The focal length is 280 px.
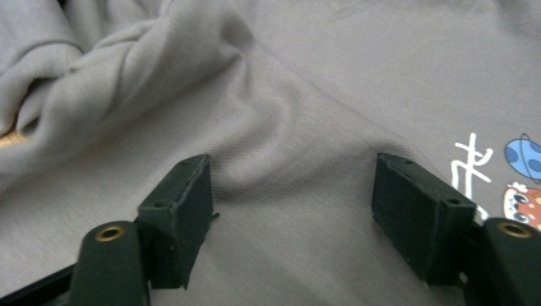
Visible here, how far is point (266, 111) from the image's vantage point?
0.129 meters

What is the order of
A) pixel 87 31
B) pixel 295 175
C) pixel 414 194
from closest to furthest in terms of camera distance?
1. pixel 414 194
2. pixel 295 175
3. pixel 87 31

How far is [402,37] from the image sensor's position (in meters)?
0.168

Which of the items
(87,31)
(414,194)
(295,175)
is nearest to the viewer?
(414,194)

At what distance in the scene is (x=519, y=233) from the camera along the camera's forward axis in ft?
0.201

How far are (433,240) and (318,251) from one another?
0.124ft

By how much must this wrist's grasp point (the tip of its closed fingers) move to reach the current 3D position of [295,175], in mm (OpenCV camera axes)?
(1, 2, -6)

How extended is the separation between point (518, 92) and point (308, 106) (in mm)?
117

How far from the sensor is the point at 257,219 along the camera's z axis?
10.4cm

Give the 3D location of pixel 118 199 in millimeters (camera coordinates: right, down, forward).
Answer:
(-61, 19, 112)

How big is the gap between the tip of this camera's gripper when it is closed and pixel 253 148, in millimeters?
19

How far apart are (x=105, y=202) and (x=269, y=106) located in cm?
8.1

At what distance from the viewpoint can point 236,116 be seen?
0.129m

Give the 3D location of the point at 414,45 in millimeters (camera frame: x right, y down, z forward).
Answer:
(86, -65, 165)

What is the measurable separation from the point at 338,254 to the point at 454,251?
0.118 feet

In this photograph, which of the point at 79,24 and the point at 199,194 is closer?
the point at 199,194

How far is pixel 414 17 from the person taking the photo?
6.84 inches

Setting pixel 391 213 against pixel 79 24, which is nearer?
pixel 391 213

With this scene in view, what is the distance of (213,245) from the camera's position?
3.90 inches

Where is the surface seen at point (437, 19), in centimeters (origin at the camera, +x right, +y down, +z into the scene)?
(10.5, -8.4, 17.3)

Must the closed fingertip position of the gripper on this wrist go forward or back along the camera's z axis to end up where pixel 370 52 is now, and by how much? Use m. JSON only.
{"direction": "forward", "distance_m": 0.052}

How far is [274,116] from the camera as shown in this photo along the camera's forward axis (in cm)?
12.6

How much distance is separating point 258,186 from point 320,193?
0.025 m

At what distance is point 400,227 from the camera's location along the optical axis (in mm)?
84

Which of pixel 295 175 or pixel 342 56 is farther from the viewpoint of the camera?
pixel 342 56

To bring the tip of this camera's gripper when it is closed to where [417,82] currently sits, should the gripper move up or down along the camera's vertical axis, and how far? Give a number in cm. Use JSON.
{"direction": "up", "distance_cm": 4.4}

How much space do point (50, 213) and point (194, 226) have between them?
7.1cm
